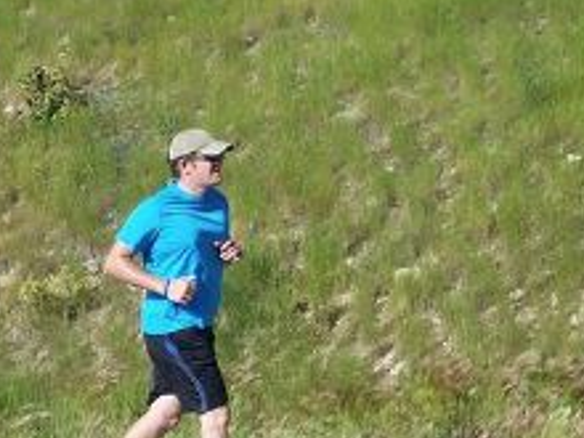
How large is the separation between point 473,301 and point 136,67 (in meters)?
4.25

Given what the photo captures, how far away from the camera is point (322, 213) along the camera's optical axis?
13820 millimetres

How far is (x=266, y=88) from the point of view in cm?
1507

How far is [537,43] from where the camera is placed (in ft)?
48.1

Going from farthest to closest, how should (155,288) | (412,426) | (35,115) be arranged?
(35,115) → (412,426) → (155,288)

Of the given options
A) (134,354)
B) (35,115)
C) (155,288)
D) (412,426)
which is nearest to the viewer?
(155,288)

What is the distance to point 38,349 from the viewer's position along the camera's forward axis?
44.1 feet

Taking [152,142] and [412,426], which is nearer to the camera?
[412,426]

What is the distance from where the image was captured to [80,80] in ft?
52.2

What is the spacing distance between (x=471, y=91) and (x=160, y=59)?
2.71m

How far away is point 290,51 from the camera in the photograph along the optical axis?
15408 mm

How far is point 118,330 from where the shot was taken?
13388 mm

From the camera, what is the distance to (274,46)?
15547mm

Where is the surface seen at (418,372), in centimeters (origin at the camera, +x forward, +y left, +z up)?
(1231, -76, -92)

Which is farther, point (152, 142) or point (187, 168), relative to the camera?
point (152, 142)

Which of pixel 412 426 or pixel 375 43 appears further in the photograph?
pixel 375 43

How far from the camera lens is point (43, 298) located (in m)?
13.7

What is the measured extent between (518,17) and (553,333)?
3.49 meters

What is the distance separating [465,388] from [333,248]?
188cm

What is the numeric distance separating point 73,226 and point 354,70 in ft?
7.71

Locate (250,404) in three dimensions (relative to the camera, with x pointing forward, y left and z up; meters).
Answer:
(12.38, 0.25, -1.12)

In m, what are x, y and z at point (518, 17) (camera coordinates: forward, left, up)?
(15.06, -1.66, 1.48)

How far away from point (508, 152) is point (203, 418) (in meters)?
5.29
